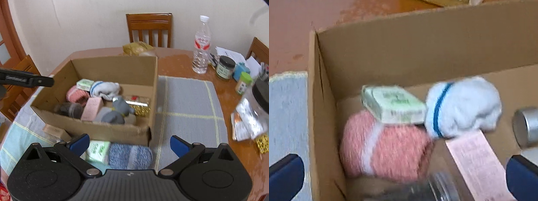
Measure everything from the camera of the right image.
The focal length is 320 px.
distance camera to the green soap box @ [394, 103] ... 11.7 in
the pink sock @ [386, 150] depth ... 11.1 in
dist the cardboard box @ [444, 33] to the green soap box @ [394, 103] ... 3.5 in
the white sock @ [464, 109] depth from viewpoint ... 11.7 in
